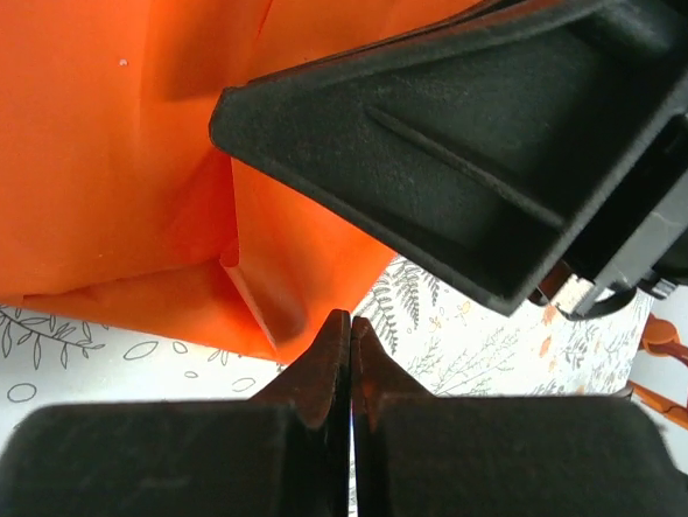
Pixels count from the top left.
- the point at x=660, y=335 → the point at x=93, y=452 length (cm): 89
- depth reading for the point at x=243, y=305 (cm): 16
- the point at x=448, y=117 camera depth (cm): 10
